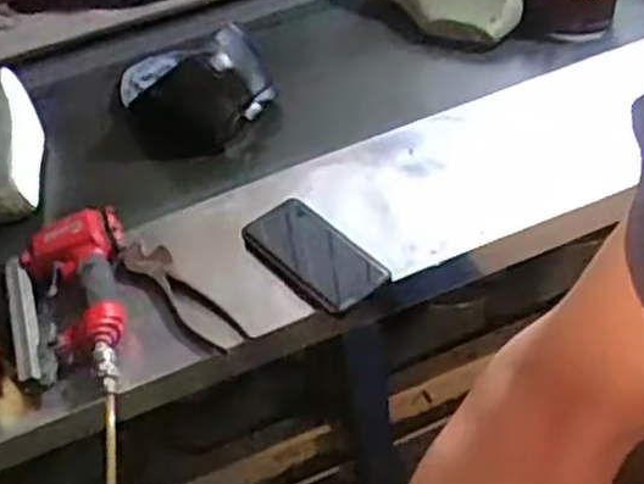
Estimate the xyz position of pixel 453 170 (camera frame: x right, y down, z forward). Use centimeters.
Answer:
(15.6, -8.5, 101.1)

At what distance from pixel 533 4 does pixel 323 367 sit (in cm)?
63.8

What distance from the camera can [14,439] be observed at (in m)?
0.844

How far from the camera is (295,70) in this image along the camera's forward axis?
3.867 feet

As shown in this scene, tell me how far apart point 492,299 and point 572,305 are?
97.0 centimetres

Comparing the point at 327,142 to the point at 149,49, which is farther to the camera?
the point at 149,49

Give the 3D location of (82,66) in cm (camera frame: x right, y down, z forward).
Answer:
(-35.6, -26.1, 127.8)

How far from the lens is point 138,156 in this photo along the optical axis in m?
1.140

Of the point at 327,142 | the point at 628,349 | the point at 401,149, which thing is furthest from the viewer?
the point at 327,142

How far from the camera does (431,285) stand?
3.081ft

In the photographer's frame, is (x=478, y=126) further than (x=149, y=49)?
No

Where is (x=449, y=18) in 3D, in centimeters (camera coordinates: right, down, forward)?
(17.8, -31.1, 119.5)

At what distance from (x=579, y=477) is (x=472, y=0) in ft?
2.943

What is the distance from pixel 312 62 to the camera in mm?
1191

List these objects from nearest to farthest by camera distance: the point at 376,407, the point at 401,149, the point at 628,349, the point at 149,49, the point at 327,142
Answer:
the point at 628,349 < the point at 401,149 < the point at 327,142 < the point at 149,49 < the point at 376,407

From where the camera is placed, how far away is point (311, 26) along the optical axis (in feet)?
4.123

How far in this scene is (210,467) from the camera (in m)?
1.351

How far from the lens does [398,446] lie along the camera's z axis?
4.861ft

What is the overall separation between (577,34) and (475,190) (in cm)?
34.3

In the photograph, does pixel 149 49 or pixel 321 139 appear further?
pixel 149 49

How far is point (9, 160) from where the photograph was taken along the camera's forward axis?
1.081m

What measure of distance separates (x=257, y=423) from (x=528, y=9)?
757 millimetres

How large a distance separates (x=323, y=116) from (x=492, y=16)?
0.272 metres
